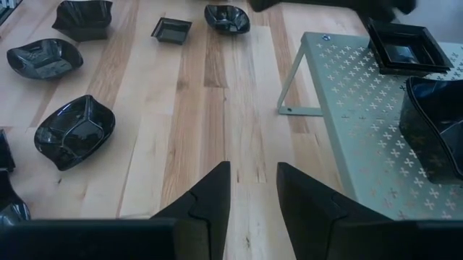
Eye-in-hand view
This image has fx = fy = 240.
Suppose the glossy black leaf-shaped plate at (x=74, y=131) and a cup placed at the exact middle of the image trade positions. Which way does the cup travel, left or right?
Left
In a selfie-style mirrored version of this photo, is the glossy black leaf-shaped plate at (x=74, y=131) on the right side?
Yes
